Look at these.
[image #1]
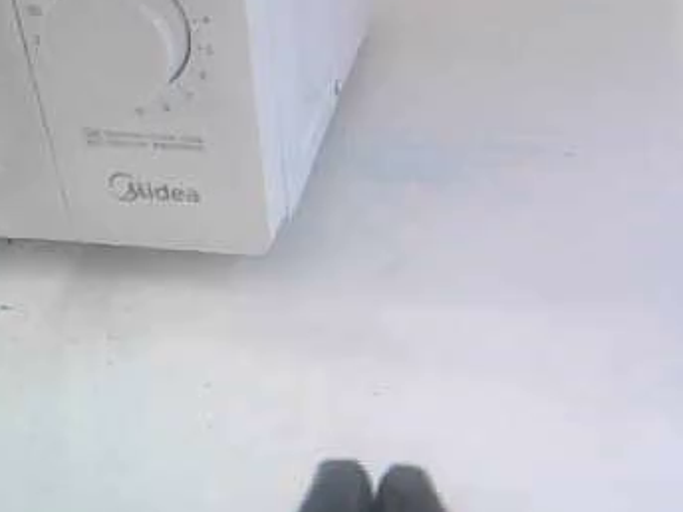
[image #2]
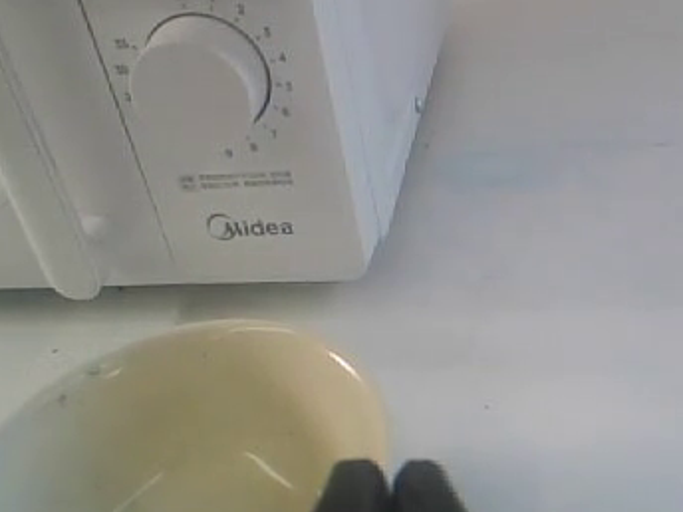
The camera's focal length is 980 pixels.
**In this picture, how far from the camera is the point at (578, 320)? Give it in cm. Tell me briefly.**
Roughly 38.0 cm.

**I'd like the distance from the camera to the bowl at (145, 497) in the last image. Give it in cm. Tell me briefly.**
I'd say 33.8 cm.

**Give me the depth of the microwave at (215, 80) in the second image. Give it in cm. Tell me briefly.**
That's 34.5 cm.

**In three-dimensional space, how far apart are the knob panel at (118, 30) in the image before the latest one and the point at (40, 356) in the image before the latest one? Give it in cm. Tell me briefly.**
Approximately 12.8 cm.

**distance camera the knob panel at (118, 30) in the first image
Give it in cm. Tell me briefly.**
About 33.5 cm.

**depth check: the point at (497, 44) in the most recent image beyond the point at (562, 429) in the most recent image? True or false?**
True

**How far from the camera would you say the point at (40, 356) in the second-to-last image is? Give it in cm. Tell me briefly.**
37.7 cm, roughly.

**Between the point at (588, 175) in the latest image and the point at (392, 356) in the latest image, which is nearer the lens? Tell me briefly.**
Pretty sure it's the point at (392, 356) in the latest image.

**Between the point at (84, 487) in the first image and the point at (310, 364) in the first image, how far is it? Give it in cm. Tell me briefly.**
They're about 9.0 cm apart.

